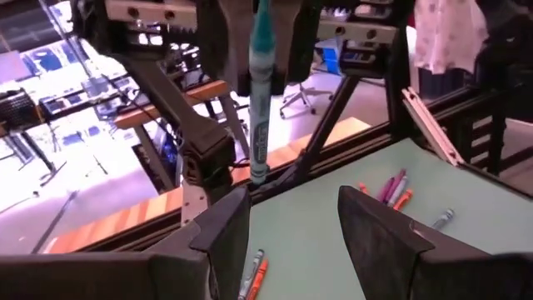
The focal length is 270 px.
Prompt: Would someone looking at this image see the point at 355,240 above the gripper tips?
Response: No.

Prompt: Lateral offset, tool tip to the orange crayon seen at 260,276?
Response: Roughly 0.022 m to the left for the orange crayon seen at 260,276.

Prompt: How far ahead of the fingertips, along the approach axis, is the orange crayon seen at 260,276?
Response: Around 0.180 m forward.

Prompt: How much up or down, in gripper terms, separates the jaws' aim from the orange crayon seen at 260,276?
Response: Estimate: 0.218 m down.

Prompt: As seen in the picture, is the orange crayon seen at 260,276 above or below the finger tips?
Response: In the picture, the orange crayon seen at 260,276 is below the finger tips.

